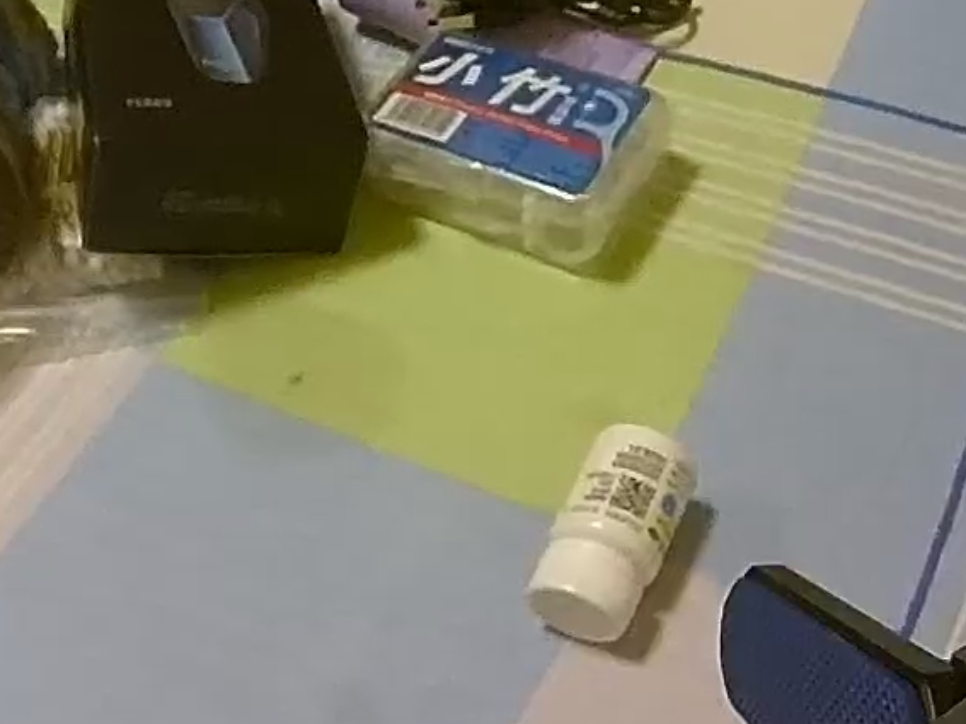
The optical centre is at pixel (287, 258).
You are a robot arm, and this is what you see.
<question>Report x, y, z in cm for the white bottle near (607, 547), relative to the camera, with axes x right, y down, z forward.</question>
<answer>6.9, 6.4, 28.2</answer>
